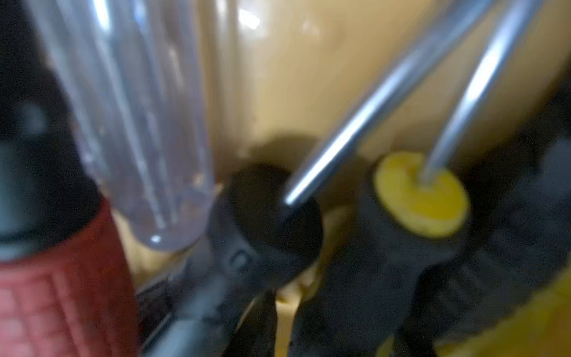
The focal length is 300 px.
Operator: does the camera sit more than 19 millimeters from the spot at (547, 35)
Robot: yes
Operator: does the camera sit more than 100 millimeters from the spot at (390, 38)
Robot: no
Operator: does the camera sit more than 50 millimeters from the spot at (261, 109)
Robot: yes
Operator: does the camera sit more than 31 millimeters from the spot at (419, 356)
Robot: yes
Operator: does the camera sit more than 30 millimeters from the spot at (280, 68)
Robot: yes
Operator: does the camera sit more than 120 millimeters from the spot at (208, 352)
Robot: no
